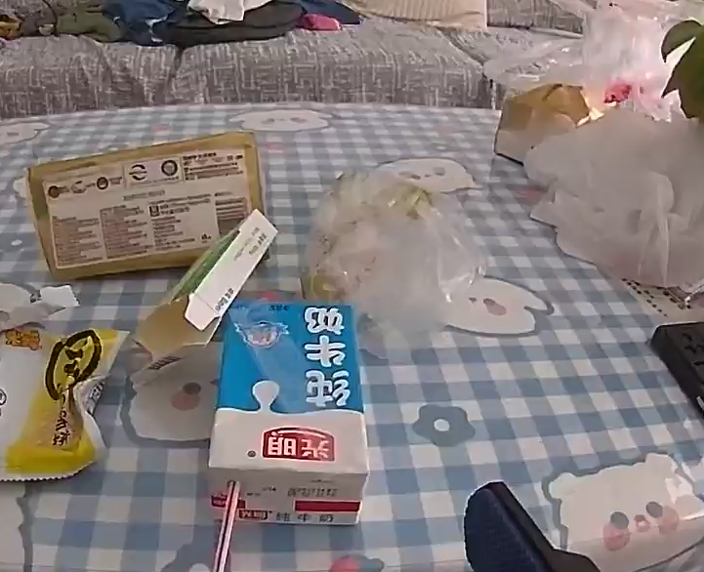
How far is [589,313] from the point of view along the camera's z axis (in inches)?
16.00

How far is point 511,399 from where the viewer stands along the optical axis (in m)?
0.330

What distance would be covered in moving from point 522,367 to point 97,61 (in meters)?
1.090

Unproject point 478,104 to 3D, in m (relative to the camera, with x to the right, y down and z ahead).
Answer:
(0.288, -0.393, 1.265)

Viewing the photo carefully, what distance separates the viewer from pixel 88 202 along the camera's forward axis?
36.4 centimetres

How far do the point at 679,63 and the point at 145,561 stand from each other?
22.26 inches

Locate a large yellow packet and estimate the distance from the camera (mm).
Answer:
[149,214], 377 mm

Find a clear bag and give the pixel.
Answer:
[394,252]

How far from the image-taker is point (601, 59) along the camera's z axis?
0.594 meters

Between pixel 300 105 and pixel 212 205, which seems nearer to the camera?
pixel 212 205

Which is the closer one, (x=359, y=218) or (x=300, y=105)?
(x=359, y=218)

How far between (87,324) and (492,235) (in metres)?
0.317

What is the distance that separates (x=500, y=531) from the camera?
0.096 metres

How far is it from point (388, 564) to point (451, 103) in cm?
115.1

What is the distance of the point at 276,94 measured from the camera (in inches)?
46.30

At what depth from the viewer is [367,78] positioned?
119.6cm

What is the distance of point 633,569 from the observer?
0.889 ft

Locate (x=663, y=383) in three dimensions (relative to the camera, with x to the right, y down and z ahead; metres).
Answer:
(0.206, 0.058, 0.353)

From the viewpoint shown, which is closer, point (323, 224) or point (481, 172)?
point (323, 224)
